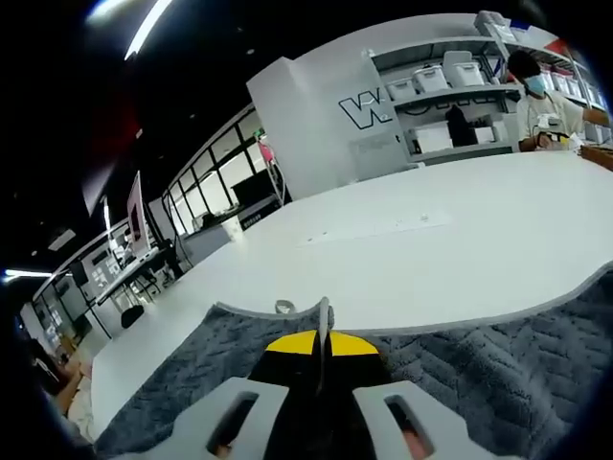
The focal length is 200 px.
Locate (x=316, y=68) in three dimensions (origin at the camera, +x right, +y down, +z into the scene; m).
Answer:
(-0.039, -2.306, 1.989)

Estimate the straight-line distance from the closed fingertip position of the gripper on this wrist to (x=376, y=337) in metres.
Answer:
0.044

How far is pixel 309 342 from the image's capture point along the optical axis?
9.1 cm

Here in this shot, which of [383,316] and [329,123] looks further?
[329,123]

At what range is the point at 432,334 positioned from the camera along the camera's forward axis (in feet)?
0.395

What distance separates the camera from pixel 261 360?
72 mm

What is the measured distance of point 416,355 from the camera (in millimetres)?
113

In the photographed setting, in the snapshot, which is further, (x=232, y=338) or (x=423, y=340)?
(x=232, y=338)

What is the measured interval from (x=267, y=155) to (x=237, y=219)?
2.093 m

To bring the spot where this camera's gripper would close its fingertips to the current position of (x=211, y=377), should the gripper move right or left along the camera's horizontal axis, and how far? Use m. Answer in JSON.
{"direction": "left", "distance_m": 0.114}

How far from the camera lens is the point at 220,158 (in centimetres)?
383.2

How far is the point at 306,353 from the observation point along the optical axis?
3.22 inches

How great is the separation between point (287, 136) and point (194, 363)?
2.712 meters

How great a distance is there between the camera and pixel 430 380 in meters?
0.089

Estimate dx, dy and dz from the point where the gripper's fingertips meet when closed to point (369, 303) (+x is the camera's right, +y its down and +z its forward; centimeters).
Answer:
(3.8, 0.7, 6.2)

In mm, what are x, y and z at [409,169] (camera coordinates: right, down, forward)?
(758, -601, 1515)

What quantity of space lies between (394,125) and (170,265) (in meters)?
2.552

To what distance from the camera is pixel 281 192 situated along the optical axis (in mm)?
2708

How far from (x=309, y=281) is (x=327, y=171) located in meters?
2.377

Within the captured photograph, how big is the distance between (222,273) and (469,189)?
600 mm

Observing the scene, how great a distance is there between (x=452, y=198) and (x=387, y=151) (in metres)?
2.188

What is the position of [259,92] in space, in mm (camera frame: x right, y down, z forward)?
(-851, -2087, 2203)

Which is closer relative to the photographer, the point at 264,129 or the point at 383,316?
the point at 383,316

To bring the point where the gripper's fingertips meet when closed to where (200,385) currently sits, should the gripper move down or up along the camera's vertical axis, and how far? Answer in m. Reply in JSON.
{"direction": "down", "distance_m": 0.082}

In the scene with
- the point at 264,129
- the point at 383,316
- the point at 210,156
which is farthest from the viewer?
the point at 210,156

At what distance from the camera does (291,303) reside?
23.0cm

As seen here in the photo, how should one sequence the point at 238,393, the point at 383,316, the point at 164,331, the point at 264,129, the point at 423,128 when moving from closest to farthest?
1. the point at 238,393
2. the point at 383,316
3. the point at 164,331
4. the point at 423,128
5. the point at 264,129
